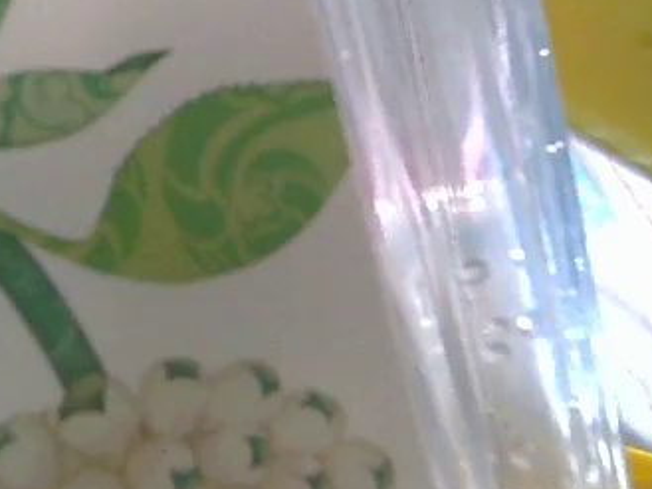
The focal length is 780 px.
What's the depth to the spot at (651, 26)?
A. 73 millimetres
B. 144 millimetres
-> B
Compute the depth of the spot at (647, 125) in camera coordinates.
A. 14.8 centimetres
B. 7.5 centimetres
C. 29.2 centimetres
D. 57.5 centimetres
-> A
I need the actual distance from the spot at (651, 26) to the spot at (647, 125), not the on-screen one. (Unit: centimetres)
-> 1.8 centimetres
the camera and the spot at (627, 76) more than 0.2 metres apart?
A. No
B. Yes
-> A
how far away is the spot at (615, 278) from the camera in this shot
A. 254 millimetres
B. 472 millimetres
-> B
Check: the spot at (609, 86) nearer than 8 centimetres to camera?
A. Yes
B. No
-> B
